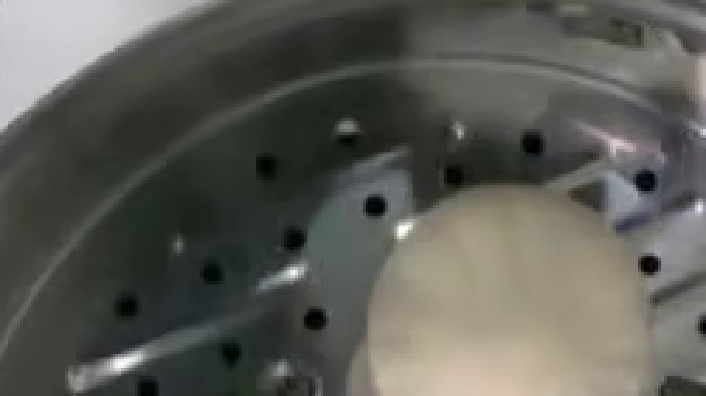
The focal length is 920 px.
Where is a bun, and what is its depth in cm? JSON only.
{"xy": [510, 338], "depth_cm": 22.1}
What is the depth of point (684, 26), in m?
0.209
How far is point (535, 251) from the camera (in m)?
0.227
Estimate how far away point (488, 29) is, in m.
0.246
